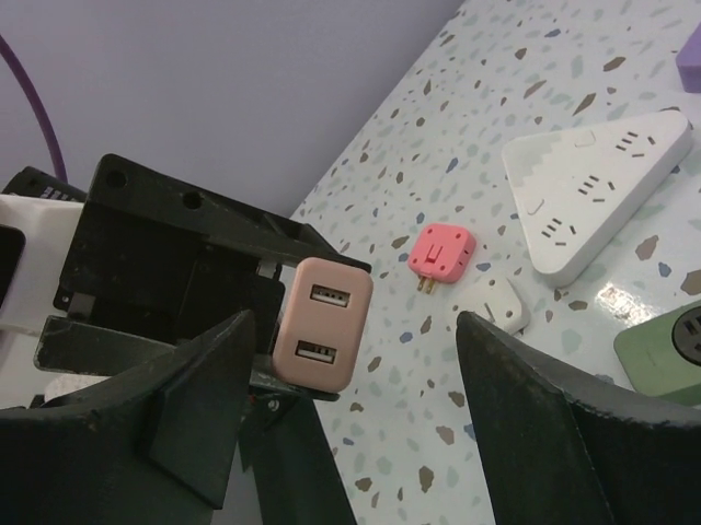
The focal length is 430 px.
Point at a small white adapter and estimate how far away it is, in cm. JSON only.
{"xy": [495, 301], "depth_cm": 35.9}
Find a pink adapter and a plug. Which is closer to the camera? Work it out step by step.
Pink adapter: pixel (440, 247), depth ≈ 43.3 cm
Plug: pixel (323, 324), depth ≈ 13.3 cm
Compare the depths: 13.3 < 43.3
Answer: plug
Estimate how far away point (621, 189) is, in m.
0.308
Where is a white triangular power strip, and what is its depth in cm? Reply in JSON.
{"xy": [592, 186], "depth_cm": 32.3}
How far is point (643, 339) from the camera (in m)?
0.258
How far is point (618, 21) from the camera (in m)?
0.422
